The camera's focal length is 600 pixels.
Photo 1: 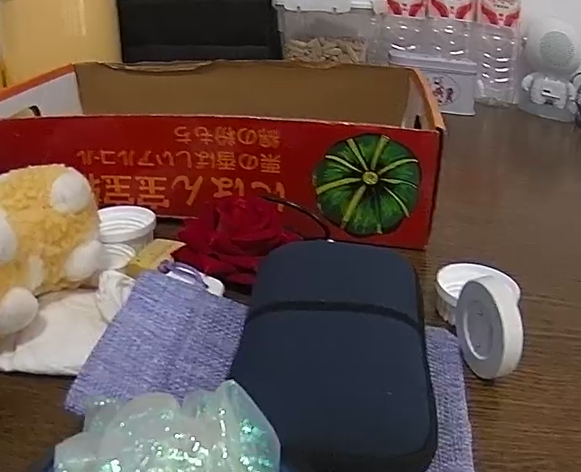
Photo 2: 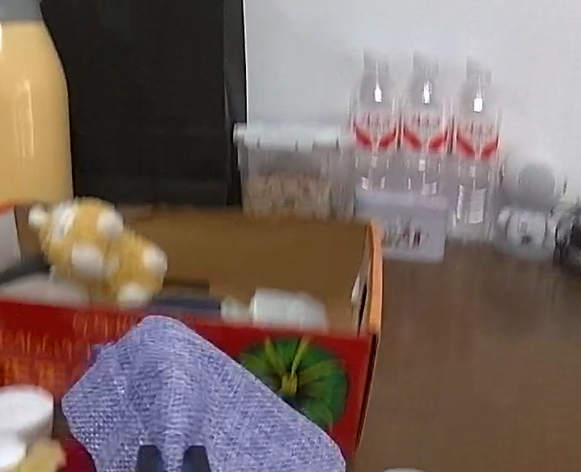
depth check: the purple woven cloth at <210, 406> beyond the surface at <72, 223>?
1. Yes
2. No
2. No
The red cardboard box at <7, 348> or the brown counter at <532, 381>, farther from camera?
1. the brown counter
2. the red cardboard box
1. the brown counter
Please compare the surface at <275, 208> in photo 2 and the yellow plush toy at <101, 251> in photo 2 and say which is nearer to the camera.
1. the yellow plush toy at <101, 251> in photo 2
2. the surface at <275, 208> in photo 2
1. the yellow plush toy at <101, 251> in photo 2
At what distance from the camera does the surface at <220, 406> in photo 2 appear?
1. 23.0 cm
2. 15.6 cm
2. 15.6 cm
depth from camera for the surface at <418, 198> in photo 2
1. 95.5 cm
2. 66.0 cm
2. 66.0 cm
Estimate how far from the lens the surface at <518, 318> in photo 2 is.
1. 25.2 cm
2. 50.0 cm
2. 50.0 cm
